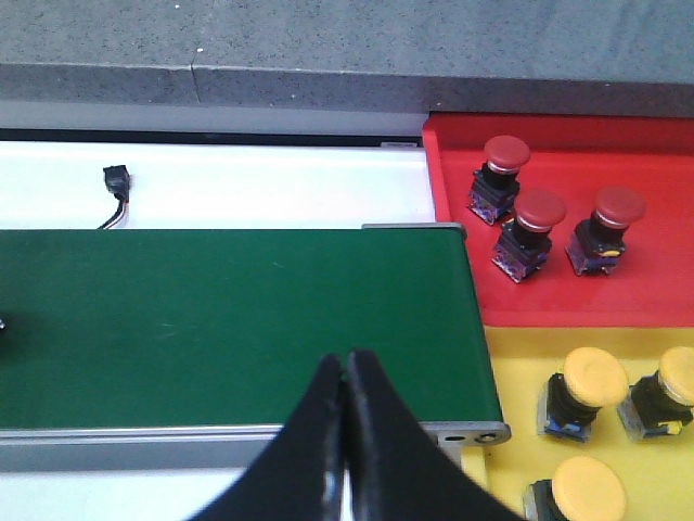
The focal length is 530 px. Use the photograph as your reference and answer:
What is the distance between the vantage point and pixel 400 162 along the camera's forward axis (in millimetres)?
550

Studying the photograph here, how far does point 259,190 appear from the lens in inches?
20.46

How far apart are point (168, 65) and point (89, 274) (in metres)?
0.21

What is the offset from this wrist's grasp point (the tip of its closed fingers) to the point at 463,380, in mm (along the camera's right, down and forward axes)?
(70, 48, 209)

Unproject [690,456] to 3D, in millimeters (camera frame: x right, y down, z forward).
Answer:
(234, 141, 363)

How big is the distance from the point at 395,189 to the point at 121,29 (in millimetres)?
303

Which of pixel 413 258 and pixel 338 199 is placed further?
pixel 338 199

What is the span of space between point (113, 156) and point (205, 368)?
1.017 feet

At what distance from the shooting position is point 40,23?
1.696 ft

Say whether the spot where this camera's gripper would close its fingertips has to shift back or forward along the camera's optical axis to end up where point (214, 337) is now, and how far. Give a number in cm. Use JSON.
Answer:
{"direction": "forward", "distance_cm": 22.4}

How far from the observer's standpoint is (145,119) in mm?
546

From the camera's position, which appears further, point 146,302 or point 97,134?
point 97,134

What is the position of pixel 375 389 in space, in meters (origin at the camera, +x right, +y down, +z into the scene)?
(0.006, 0.025, 0.094)

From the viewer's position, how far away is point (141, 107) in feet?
1.74

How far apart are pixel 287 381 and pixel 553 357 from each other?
0.689 ft

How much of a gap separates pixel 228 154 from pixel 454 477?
0.52 metres

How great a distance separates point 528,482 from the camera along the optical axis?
1.156ft

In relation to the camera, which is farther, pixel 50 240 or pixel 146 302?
pixel 50 240

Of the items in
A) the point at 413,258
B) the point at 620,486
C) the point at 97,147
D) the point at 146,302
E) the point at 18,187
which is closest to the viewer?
the point at 620,486

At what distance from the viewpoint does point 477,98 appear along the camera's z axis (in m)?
0.50

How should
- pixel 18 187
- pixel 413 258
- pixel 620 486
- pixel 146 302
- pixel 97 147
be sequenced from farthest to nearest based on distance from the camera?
pixel 97 147
pixel 18 187
pixel 413 258
pixel 146 302
pixel 620 486

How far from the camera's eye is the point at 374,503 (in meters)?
0.07

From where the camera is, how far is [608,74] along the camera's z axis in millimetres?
488

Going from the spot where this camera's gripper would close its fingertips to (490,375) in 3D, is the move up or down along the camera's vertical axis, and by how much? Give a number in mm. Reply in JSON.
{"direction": "down", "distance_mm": 46}

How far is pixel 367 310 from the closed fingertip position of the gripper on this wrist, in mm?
240

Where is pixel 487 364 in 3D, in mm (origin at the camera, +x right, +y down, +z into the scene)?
(90, 72, 334)

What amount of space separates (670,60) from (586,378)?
355mm
